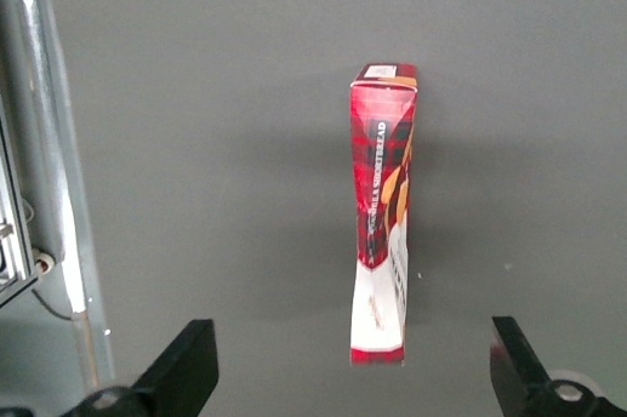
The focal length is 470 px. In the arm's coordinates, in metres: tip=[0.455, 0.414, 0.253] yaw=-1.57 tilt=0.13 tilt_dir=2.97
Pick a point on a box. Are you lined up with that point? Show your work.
Box: pixel (383, 207)
Going straight down, the gripper lands at: (368, 187)
Gap right in the image ≈ 0.009 m
Gap up in the image ≈ -0.015 m
Image right, in the arm's axes = (cos(yaw), sin(yaw)) = (cos(-1.57), sin(-1.57)) = (0.001, -1.000)
Image up, in the arm's axes = (-sin(yaw), cos(yaw)) = (1.000, 0.001)
Move = gap right · image right + gap up · image up = 0.009 · (0.001, -1.000) + (-0.015) · (1.000, 0.001) = (-0.015, -0.009) m
New position = tip + move = (0.455, 0.414) + (-0.015, -0.009) = (0.440, 0.405) m
Length of the move = √((-0.015)² + (-0.009)²) = 0.017 m
Lined up (within 0.02 m)? 0.017 < 0.02, so yes
